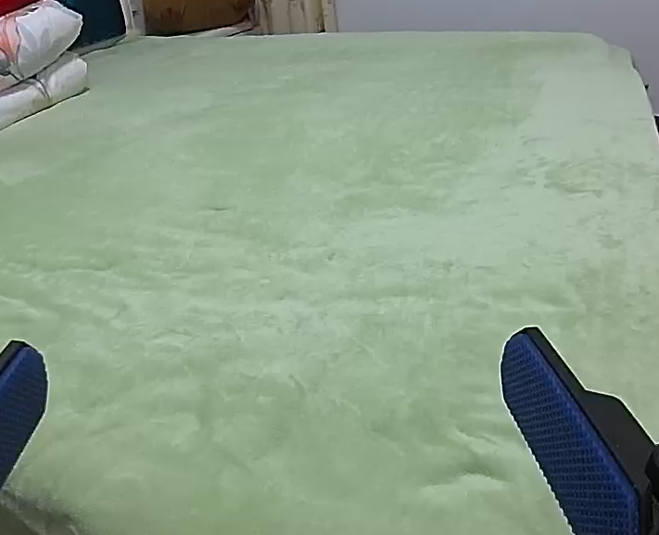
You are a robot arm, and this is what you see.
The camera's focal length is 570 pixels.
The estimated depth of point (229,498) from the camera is 0.331 meters.
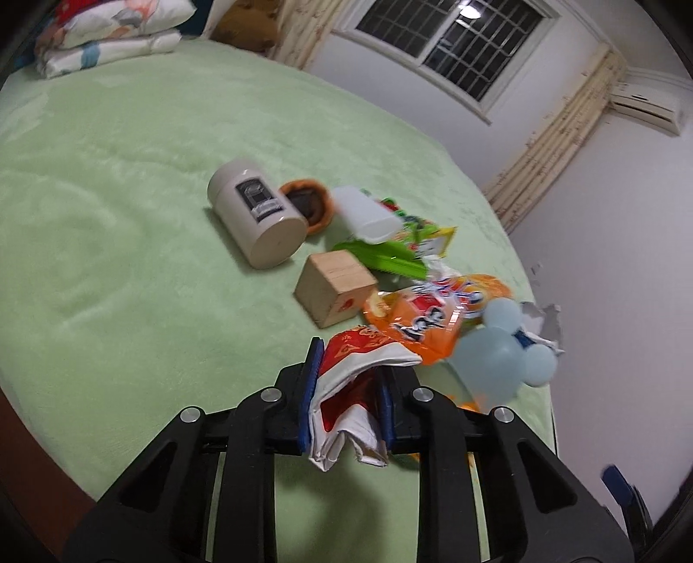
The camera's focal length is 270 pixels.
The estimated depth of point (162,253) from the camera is 0.145 meters.
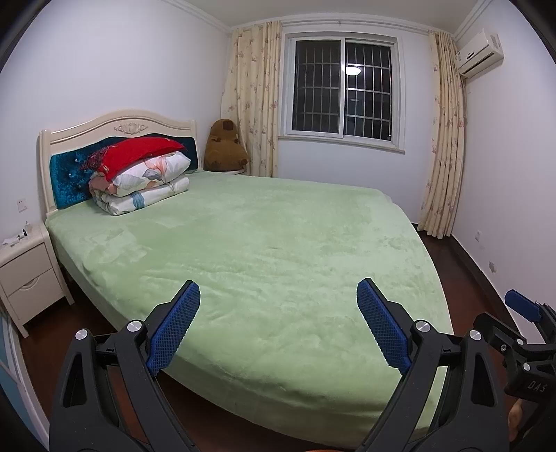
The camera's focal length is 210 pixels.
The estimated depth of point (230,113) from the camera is 2.503 meters.
